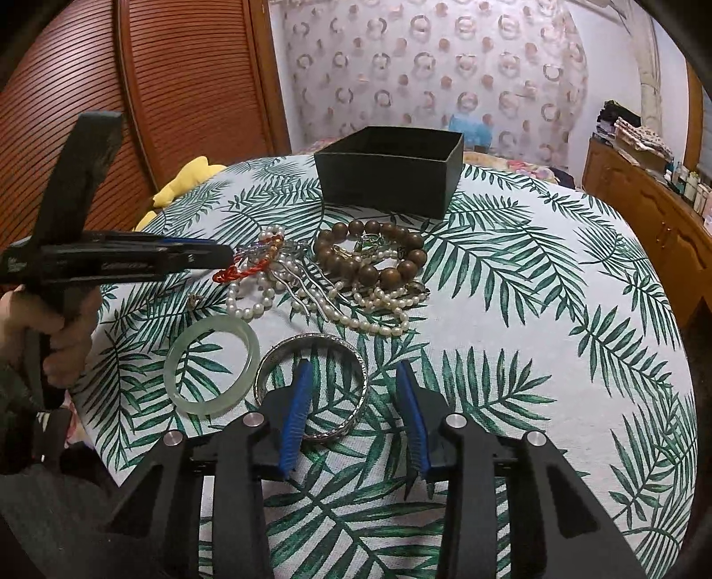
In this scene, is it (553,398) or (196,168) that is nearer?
(553,398)

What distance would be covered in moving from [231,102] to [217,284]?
123.1cm

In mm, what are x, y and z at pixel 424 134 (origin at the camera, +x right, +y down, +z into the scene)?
(84, -201, 282)

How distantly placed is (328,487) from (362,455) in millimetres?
22

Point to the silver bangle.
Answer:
(352, 352)

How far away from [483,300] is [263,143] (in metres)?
1.452

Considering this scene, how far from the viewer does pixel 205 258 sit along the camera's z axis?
0.172 metres

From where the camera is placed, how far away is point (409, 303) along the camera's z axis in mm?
167

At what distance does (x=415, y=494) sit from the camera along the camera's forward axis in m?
0.097

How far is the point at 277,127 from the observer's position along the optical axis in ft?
4.262

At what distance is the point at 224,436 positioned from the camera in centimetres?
6.1

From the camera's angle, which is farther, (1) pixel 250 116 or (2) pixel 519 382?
(1) pixel 250 116

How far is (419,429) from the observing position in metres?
0.076

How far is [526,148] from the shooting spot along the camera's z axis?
148.7 centimetres

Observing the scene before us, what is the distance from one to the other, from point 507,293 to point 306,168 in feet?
1.086

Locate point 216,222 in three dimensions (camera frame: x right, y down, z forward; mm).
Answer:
(-165, -93, 289)

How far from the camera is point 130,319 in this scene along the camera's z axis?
0.636ft

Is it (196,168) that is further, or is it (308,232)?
(196,168)
